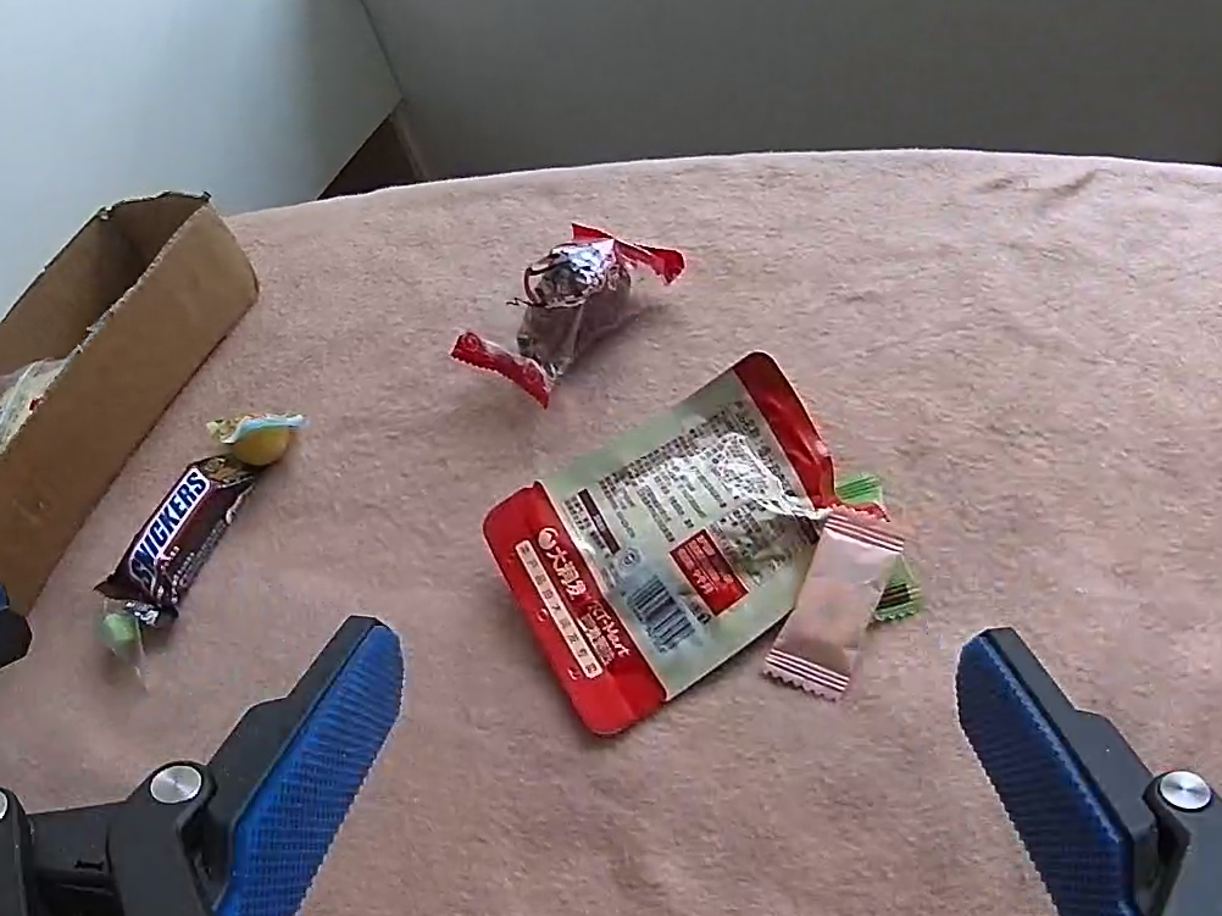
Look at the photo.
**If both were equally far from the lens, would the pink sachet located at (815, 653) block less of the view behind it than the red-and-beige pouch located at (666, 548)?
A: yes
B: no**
A

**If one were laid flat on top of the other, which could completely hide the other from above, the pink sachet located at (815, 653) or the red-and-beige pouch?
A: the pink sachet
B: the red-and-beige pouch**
B

